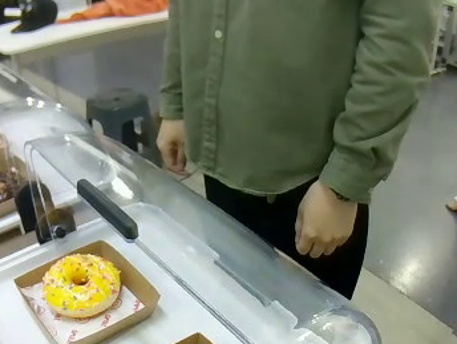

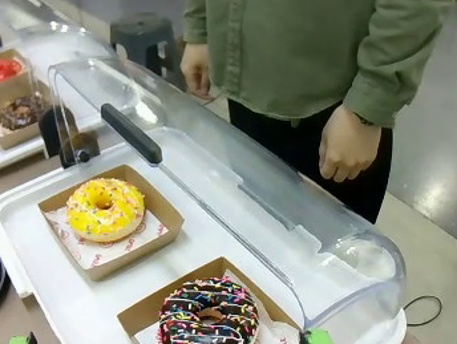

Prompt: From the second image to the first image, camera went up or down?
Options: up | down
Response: up

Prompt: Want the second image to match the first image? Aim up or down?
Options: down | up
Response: up

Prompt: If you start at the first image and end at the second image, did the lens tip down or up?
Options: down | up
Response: down

